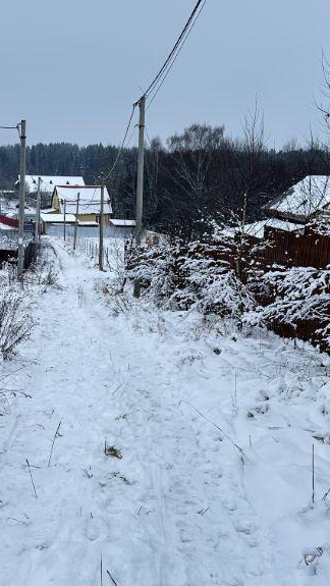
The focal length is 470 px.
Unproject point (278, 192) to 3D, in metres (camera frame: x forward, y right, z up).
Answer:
(37.03, 8.51, 7.60)

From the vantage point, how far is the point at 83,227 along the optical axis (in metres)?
65.2

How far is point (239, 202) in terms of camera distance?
17.8m

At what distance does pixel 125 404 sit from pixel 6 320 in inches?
171

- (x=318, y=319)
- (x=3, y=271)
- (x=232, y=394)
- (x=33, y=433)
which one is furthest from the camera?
(x=3, y=271)

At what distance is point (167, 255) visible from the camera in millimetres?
13559

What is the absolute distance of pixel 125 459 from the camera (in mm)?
4545

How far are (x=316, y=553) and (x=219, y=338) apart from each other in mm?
6180

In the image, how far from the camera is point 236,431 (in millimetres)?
5307

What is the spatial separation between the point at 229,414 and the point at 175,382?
1421 millimetres

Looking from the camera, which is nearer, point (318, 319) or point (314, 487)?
point (314, 487)

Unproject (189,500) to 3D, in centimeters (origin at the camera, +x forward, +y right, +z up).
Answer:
(398, 21, -175)

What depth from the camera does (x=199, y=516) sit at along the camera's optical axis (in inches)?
149

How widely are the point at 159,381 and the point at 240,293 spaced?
146 inches

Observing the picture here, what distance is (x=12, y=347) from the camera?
25.4 ft

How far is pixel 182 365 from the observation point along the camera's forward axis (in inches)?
304

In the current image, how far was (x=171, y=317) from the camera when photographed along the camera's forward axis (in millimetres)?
11561

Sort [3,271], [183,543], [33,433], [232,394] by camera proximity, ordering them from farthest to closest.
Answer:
[3,271] > [232,394] > [33,433] > [183,543]

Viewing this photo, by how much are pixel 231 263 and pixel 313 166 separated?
2616 centimetres

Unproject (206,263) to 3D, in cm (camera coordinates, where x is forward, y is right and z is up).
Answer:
(1075, 91, 65)

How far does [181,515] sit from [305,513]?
3.14 ft

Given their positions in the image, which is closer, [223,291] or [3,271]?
[223,291]

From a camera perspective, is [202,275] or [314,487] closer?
[314,487]
